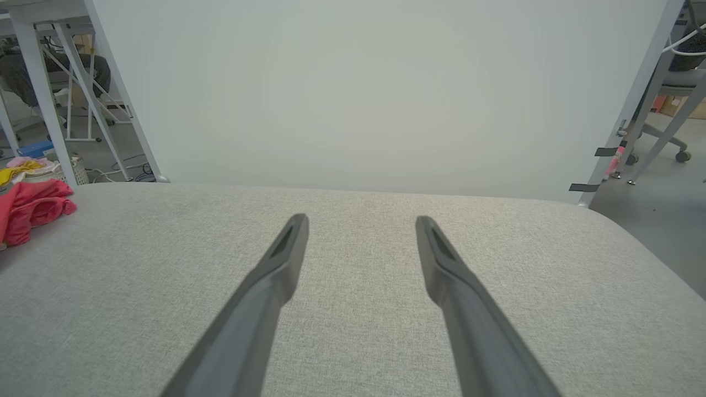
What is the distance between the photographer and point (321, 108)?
0.637 m

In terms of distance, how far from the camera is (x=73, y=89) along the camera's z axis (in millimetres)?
1973

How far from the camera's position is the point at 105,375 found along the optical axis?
215 mm

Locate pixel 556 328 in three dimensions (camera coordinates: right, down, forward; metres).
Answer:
(0.191, 0.123, 0.246)

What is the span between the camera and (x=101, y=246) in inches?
13.73

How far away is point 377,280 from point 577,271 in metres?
0.236

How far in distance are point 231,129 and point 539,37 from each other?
2.334ft

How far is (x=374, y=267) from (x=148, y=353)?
22.8cm

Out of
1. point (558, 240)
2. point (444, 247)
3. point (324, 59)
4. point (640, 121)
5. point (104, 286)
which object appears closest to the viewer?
point (444, 247)

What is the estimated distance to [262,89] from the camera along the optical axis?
2.082 feet

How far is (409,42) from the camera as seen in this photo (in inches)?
21.10

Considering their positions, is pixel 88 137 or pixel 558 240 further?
pixel 88 137

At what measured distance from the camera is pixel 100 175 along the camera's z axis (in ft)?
4.681

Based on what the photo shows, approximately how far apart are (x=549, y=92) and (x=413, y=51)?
0.294 meters

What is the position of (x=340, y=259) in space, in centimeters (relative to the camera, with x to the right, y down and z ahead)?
(-1.5, 7.4, 32.1)

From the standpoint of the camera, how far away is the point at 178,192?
48.8 centimetres

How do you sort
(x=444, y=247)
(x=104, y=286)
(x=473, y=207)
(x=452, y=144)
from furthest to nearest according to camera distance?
(x=452, y=144) → (x=473, y=207) → (x=104, y=286) → (x=444, y=247)

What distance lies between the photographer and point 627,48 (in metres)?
0.478

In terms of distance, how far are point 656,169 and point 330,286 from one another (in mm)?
2030

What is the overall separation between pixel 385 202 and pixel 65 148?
1.321 metres

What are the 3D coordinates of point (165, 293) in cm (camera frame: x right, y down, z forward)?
(-19.9, 10.2, 28.2)

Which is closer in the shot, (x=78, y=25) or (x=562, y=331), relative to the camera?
(x=562, y=331)

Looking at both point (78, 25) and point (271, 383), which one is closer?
point (271, 383)
